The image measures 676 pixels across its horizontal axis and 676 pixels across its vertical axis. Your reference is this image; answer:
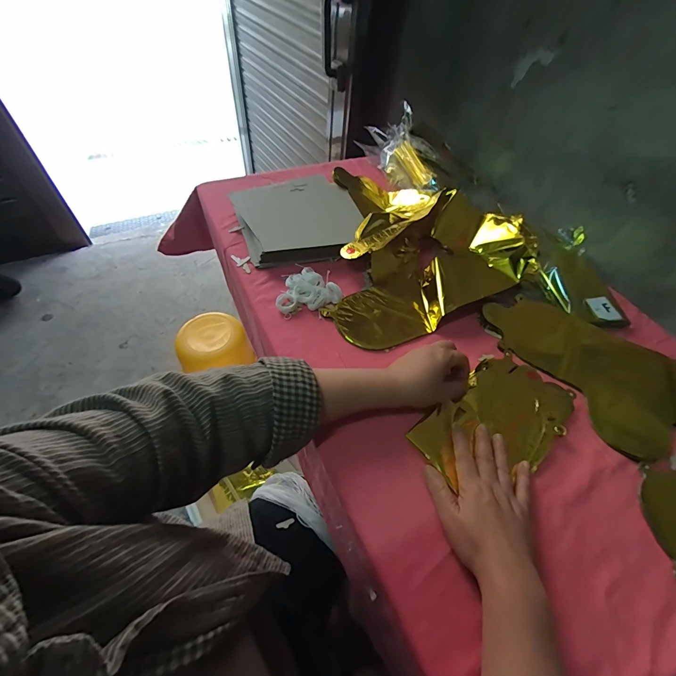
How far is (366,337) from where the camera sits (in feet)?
1.555

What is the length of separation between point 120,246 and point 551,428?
75.73 inches

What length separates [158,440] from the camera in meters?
0.244

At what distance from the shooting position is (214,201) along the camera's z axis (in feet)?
1.968

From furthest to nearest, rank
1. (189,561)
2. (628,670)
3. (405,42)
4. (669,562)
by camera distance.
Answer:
1. (405,42)
2. (669,562)
3. (628,670)
4. (189,561)

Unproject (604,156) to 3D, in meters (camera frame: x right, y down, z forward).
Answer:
(0.435, -0.295, 0.542)

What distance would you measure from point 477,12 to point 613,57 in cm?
28.7

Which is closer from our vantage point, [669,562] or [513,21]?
[669,562]

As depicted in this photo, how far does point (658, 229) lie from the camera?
1.703 ft

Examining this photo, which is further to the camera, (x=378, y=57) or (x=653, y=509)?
(x=378, y=57)

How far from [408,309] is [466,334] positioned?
0.318 feet

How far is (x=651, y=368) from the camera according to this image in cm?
48.2

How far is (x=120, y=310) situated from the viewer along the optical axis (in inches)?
54.03

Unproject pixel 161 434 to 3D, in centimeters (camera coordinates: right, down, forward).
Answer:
(-13.1, 7.2, 24.8)

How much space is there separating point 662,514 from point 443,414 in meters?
0.256

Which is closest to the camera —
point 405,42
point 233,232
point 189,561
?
point 189,561

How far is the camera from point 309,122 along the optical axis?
1.643 m

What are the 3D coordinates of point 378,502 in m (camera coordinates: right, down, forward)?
(0.042, 0.168, 0.339)

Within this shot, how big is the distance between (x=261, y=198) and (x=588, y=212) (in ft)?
1.921

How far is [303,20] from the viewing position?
4.411ft

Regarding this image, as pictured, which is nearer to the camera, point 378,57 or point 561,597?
point 561,597

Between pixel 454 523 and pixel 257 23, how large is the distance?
1610mm

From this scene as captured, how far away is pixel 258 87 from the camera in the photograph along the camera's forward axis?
135.3 cm
